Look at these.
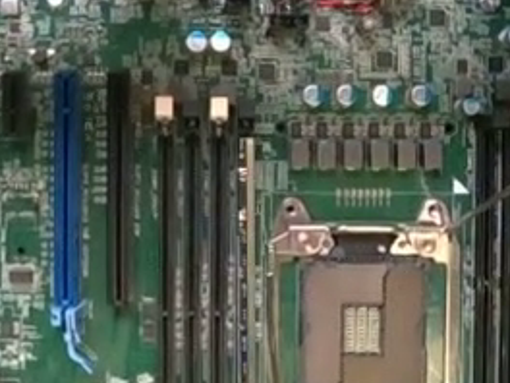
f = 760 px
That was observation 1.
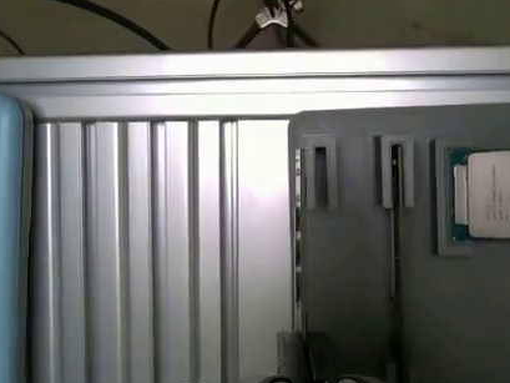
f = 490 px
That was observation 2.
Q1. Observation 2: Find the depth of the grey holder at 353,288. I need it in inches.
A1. Around 10 inches.

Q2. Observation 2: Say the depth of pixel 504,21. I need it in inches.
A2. Around 41 inches.

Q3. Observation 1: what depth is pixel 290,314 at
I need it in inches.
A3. Depth: 12 inches.

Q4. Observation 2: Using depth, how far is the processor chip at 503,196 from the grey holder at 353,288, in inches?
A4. That's roughly 3 inches.

